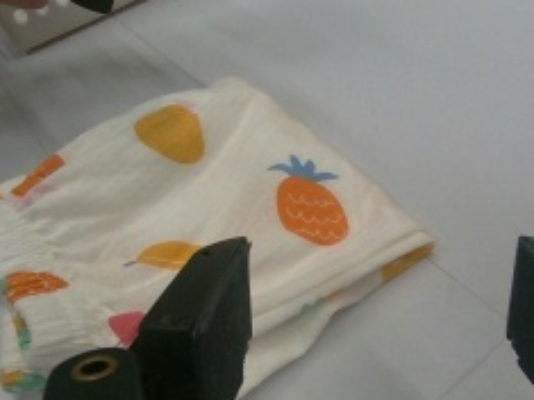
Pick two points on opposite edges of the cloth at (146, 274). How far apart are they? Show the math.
Real size ~ 14.4 cm
Opposite edges: (0, 364), (340, 156)
Size in pixels = sqrt((340 - 0)**2 + (364 - 156)**2) = 399 px
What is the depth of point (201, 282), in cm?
8.1
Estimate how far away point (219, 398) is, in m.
0.075
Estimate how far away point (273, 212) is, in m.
0.188
